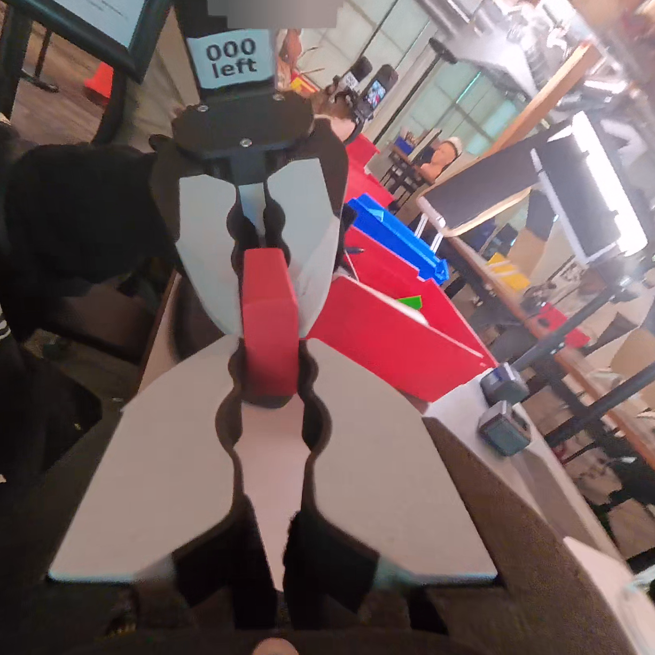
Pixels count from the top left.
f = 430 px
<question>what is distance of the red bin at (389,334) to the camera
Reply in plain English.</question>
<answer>The red bin at (389,334) sits 19.9 in from the camera.</answer>
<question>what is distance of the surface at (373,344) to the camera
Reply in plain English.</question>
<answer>The surface at (373,344) sits 20.3 in from the camera.</answer>
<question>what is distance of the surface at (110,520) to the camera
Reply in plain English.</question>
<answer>The surface at (110,520) sits 2.5 in from the camera.</answer>
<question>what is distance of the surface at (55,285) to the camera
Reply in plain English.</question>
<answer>The surface at (55,285) sits 13.2 in from the camera.</answer>
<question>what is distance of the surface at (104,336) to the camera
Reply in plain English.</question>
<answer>The surface at (104,336) sits 15.5 in from the camera.</answer>
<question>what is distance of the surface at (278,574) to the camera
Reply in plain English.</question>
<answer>The surface at (278,574) sits 10.1 in from the camera.</answer>
